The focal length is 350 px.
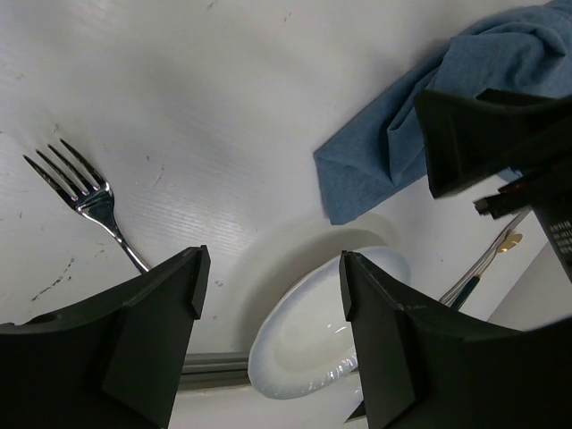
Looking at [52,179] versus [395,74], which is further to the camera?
[395,74]

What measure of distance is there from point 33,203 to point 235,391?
29.4 centimetres

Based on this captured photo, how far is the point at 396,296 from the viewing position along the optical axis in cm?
9.2

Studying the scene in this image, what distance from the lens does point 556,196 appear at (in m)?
0.186

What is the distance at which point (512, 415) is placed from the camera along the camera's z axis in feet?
0.145

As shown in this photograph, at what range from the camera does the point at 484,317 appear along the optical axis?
2.482ft

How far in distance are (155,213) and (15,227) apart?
0.262 ft

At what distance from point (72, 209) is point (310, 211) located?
0.616 feet

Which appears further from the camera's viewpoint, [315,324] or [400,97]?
[315,324]

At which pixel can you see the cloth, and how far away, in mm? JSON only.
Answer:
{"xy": [393, 156], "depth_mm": 284}

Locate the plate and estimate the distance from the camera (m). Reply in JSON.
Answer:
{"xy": [326, 335], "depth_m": 0.440}

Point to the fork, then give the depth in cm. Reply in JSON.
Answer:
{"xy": [85, 197], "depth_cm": 21.5}

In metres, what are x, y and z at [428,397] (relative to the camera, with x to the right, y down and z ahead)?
(0.026, 0.033, 0.064)

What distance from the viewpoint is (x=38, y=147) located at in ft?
0.621

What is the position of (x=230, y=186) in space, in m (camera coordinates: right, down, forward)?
(-0.042, -0.024, 0.265)

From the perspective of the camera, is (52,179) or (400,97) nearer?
(52,179)

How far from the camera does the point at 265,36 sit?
22.2 centimetres

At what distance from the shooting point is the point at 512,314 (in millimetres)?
797

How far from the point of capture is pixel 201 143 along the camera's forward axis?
23.7cm

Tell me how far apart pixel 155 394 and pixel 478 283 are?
26.27 inches
